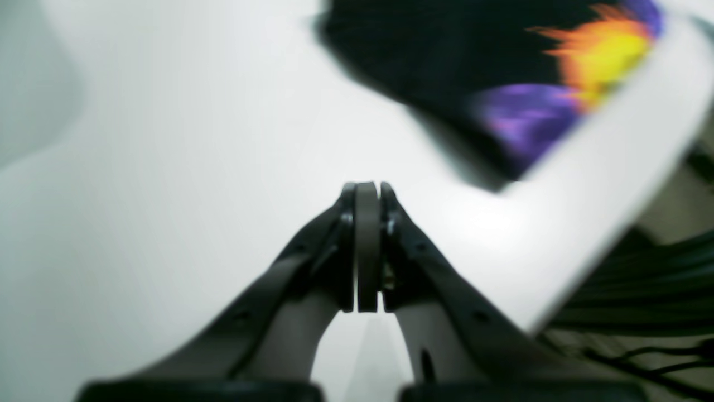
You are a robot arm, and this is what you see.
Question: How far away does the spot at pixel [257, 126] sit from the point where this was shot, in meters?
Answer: 0.259

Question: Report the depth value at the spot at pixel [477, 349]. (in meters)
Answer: 0.054

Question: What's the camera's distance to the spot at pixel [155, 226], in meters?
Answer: 0.234

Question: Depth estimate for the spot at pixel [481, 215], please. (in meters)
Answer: 0.244

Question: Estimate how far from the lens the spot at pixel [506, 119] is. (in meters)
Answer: 0.257

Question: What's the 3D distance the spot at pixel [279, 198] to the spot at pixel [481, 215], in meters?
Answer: 0.163

